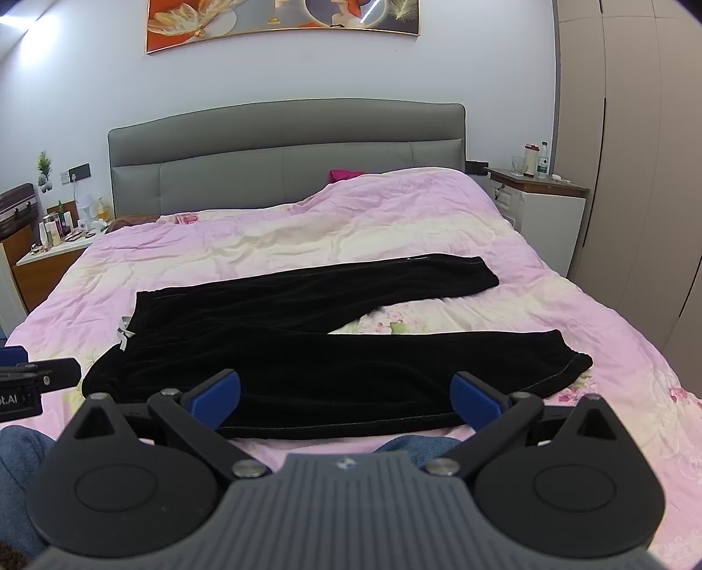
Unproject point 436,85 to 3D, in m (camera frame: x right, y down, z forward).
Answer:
(0.506, -1.157, 1.479)

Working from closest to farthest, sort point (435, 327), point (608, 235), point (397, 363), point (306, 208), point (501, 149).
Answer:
point (397, 363), point (435, 327), point (306, 208), point (608, 235), point (501, 149)

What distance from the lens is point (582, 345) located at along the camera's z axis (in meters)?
0.549

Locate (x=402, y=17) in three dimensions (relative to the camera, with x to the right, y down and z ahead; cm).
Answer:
(30.6, -148.7, 125.5)

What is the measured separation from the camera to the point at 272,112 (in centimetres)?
137.6

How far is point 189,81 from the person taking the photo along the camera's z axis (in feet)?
4.272

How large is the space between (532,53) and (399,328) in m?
2.070

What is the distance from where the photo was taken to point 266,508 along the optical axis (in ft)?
0.145

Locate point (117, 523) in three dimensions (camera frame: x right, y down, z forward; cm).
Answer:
(-3.8, 3.8, 3.4)

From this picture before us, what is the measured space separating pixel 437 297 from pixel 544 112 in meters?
1.808

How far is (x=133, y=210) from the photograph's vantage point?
54.63 inches

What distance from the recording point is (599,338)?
0.545m

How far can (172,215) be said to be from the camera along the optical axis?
1292mm

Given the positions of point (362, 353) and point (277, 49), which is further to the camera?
point (277, 49)

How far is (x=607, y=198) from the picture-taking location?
53.22 inches

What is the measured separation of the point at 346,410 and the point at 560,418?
40.7 cm

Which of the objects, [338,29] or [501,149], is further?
[501,149]

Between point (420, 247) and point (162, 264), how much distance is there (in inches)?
31.73

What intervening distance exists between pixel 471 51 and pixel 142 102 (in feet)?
6.132

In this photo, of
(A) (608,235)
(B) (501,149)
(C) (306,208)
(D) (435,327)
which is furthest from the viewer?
(B) (501,149)

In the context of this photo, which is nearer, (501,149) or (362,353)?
(362,353)

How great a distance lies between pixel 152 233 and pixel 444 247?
3.568 ft

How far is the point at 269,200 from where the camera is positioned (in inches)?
56.74
